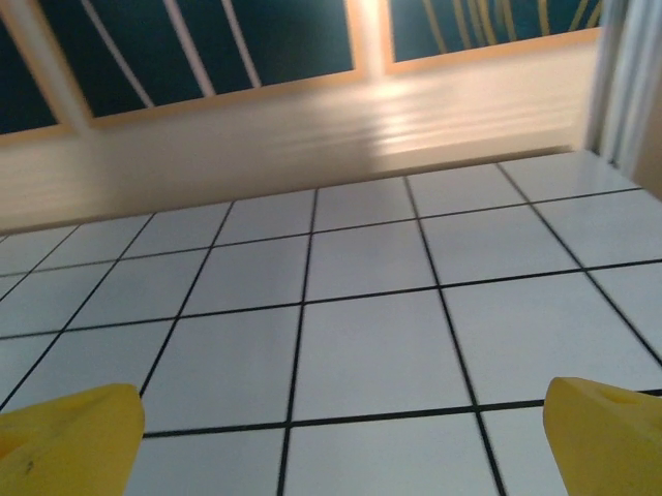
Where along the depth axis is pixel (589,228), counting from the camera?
0.32m.

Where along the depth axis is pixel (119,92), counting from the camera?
0.46m.

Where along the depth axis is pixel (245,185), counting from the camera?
0.51m.

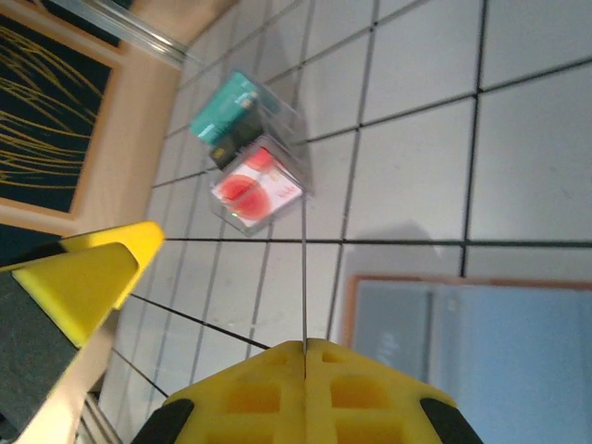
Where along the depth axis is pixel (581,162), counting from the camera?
0.18m.

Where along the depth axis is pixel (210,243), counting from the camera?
0.46m.

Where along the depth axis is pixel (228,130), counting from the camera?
0.38m.

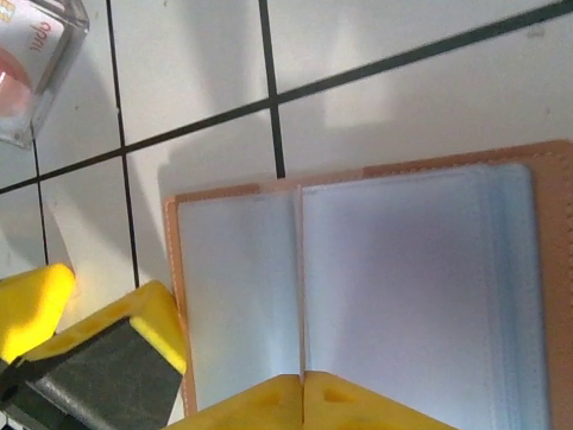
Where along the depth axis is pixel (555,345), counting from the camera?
0.11m.

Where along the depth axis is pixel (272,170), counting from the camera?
0.17m.

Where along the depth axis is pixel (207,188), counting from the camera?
0.19m.

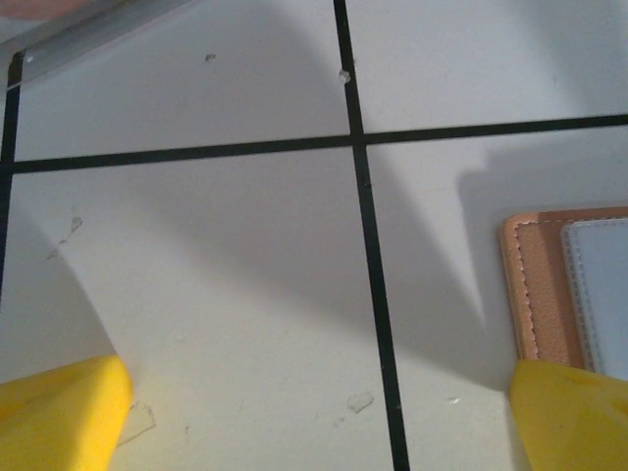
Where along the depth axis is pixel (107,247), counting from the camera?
0.10m.

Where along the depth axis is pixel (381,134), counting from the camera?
0.11m.

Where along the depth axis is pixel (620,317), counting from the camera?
0.09m.

